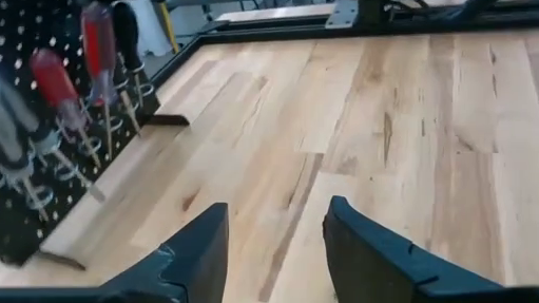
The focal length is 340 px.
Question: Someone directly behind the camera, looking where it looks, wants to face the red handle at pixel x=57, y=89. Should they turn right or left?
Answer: Left.

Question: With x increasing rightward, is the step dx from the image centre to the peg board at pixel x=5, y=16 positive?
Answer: No.

